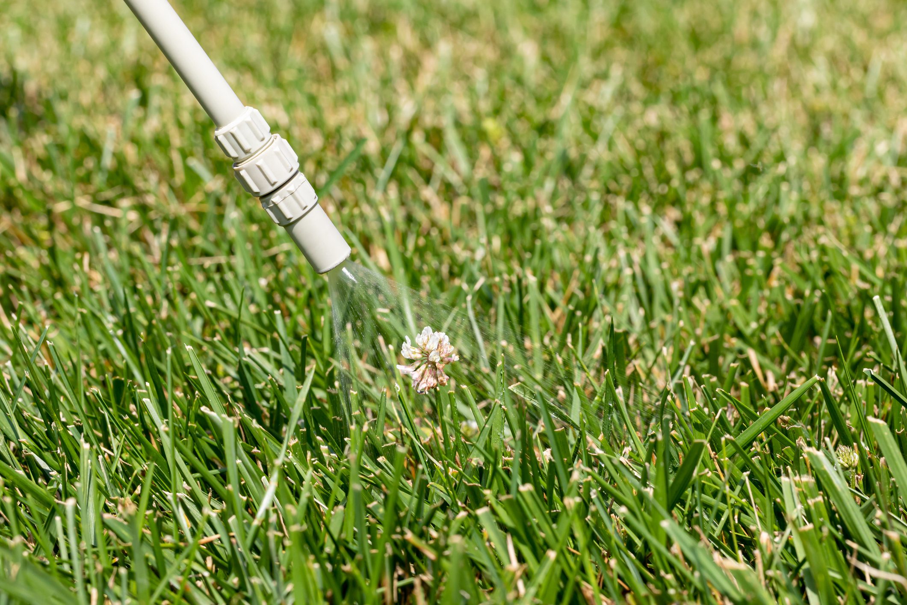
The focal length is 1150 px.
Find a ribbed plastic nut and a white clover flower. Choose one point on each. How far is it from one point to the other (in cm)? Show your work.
Ribbed plastic nut: at (267, 167), depth: about 38.6 cm
White clover flower: at (427, 359), depth: about 42.2 cm
Offset in the image plane: about 8.4 cm
Depth offset = 42.2 - 38.6 = 3.6 cm
Straight-line distance = sqrt(offset in the image plane^2 + depth offset^2) = sqrt(8.4^2 + 3.6^2) = 9.1 cm
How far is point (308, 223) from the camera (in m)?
0.40
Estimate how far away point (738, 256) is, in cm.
56.0
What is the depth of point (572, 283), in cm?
54.7
